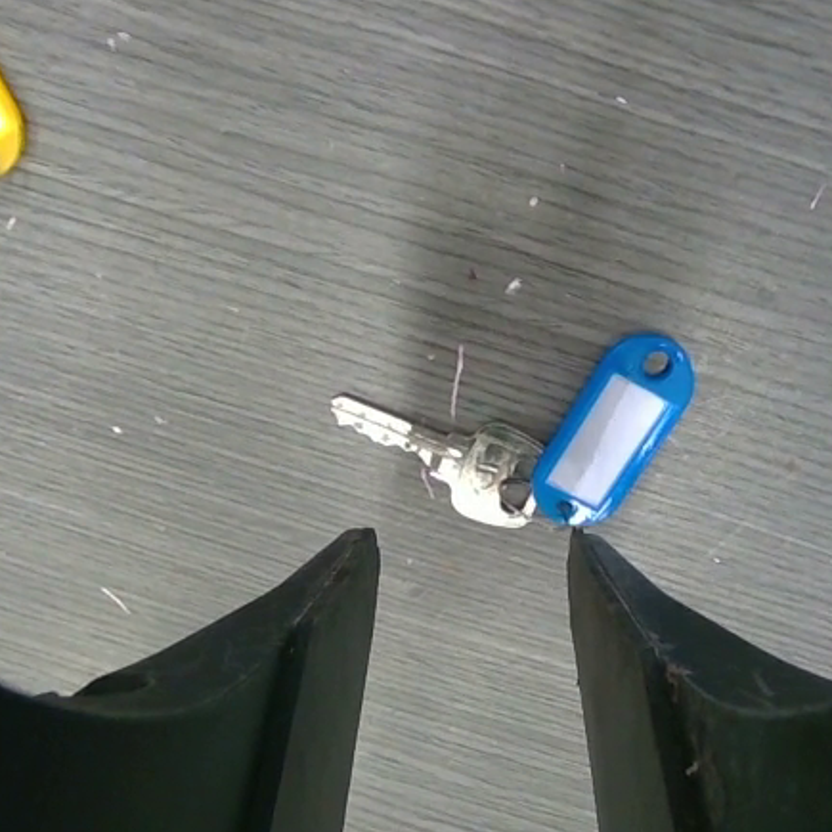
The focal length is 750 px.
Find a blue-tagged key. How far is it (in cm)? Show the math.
Pixel: (637, 393)
Opposite edges: (556, 519), (672, 339)
Span in the image = √((672 - 556)² + (519 - 339)²) = 214 px
Real span ≈ 4.8 cm
Distance = focal length · real span / span in the image = 750 · 4.8 / 214 = 16.8 cm
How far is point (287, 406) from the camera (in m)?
0.18
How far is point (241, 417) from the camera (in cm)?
17.8
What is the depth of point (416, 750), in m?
0.21
